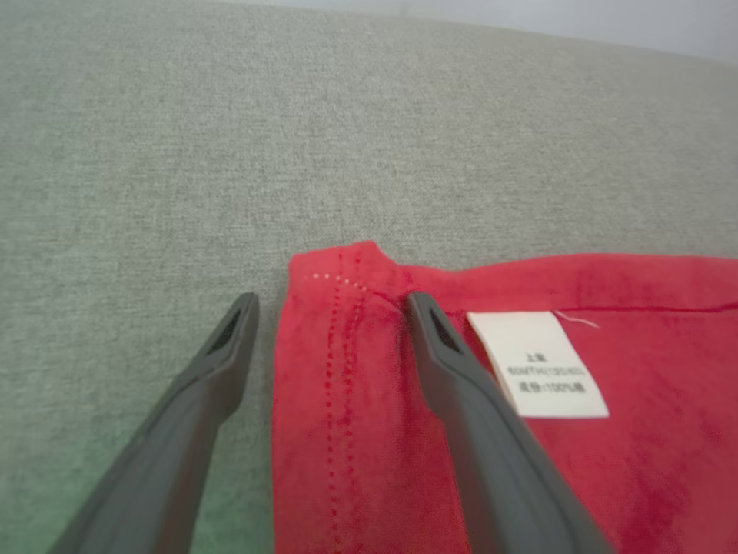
Where along the depth axis is the label located at (540,362), counting from the camera?
Answer: Roughly 0.10 meters
Of the red hem located at (336,369) and point (516,226), which has the smaller depth?
Answer: The red hem located at (336,369)
Depth to point (118,377), please.
Answer: Roughly 0.08 meters
Going by depth from the camera, is point (699,371) the nearer one relative to point (76,268)? True or false?
Answer: False
Estimate the camera's range to point (281,102).
Answer: Roughly 0.14 meters
Range to point (558,195)?
Answer: Roughly 0.15 meters
Tell me how far into the scene point (358,341) sits, measured from the camera.
Answer: Roughly 0.09 meters
